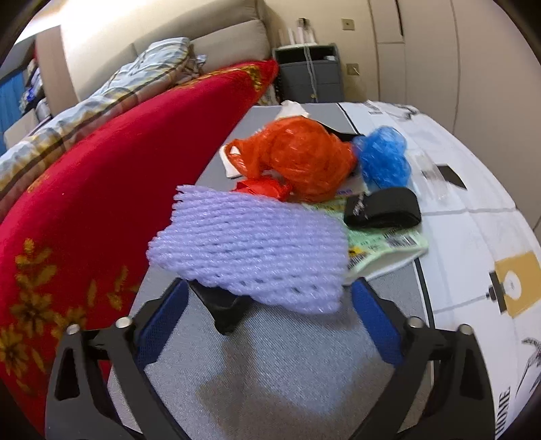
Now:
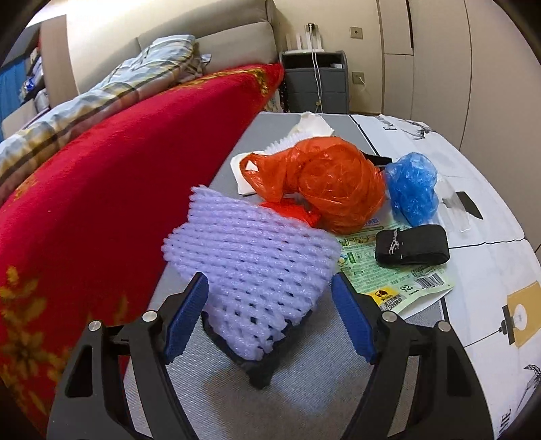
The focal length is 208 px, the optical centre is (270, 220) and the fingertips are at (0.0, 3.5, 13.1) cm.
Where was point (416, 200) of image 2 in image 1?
[388, 169]
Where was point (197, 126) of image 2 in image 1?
[190, 122]
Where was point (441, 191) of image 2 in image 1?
[420, 164]
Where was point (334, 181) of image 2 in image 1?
[295, 152]
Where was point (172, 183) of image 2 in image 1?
[168, 173]
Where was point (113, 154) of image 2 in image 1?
[116, 149]
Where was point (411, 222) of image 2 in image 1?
[383, 190]
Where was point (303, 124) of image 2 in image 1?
[284, 112]
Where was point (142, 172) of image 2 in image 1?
[141, 163]
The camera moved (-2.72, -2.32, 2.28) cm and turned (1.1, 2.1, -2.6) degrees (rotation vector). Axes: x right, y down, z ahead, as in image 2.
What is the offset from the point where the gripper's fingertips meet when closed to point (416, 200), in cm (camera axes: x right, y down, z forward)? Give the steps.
In image 1: (388, 169)
Lens distortion: too large to triangulate
Depth ≈ 15.7 cm
Right of the camera ≈ 13.4 cm
Down from the camera ≈ -1.9 cm
From the fingertips = (right, down, depth) - fingertips = (13.4, -1.9, 15.7) - (0.0, 3.5, 13.1) = (13.4, -5.4, 2.6) cm
Would closing now pinch that exact spot? no
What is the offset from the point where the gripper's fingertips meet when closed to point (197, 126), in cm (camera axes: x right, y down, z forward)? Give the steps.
In image 1: (190, 122)
Lens distortion: too large to triangulate
Depth ≈ 26.6 cm
Right of the camera ≈ -10.6 cm
Down from the camera ≈ -13.6 cm
From the fingertips = (right, down, depth) - fingertips = (-10.6, -13.6, 26.6) - (0.0, 3.5, 13.1) = (-10.6, -17.1, 13.5) cm
Would closing now pinch that exact spot? no
